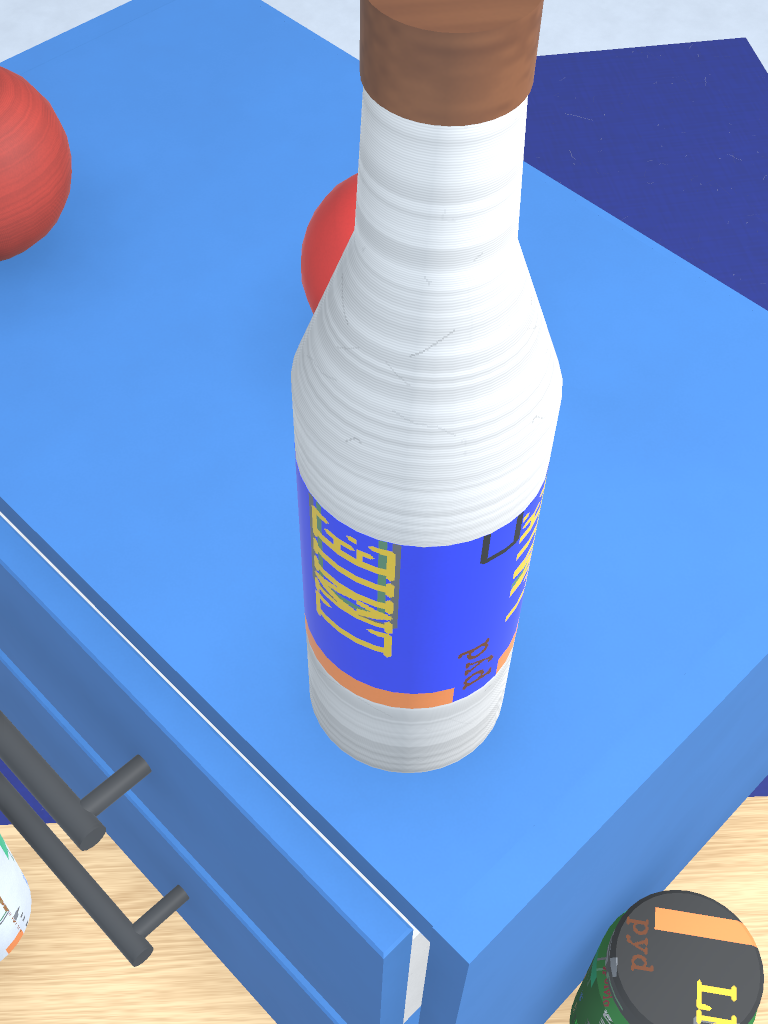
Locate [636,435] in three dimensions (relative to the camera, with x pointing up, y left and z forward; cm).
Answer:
(2.7, -9.0, 45.0)

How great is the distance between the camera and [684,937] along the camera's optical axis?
503 mm

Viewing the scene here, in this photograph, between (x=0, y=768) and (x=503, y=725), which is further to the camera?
(x=0, y=768)

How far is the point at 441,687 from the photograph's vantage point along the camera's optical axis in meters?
0.33

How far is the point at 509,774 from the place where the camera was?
0.37m

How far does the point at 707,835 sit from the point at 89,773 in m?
0.30

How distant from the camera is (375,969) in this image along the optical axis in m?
0.37

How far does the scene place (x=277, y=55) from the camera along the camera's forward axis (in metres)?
0.59

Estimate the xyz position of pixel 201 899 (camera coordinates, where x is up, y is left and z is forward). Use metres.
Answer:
(-0.162, 0.076, 0.525)

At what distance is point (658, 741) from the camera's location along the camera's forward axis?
1.236 feet

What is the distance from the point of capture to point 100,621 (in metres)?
0.42

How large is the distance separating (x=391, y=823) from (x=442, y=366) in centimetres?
16.5

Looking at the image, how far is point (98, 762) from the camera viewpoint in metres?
0.53

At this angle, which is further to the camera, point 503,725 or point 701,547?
point 701,547

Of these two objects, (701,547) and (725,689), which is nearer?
(725,689)

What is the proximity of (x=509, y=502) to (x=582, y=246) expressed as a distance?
263 millimetres

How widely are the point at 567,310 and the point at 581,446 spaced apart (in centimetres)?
6.9
